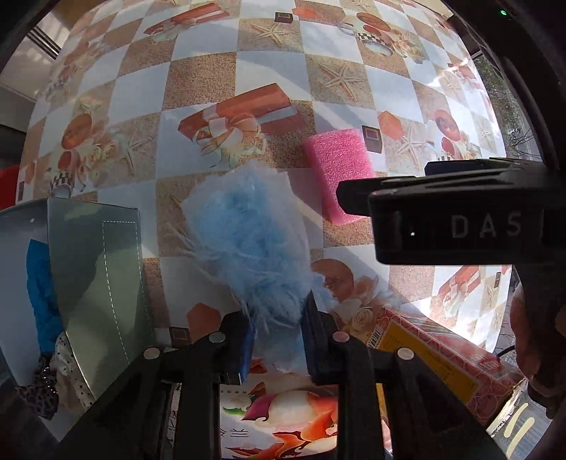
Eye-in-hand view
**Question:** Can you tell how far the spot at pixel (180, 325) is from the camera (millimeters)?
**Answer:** 164mm or so.

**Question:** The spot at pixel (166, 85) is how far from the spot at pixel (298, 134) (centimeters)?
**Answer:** Approximately 13.4cm.

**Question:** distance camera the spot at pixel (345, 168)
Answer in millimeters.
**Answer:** About 140mm.

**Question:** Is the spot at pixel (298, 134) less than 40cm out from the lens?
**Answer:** Yes

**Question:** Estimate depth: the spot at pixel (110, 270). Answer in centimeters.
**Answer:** Depth: 10.7cm.

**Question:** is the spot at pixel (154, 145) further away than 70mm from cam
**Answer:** Yes

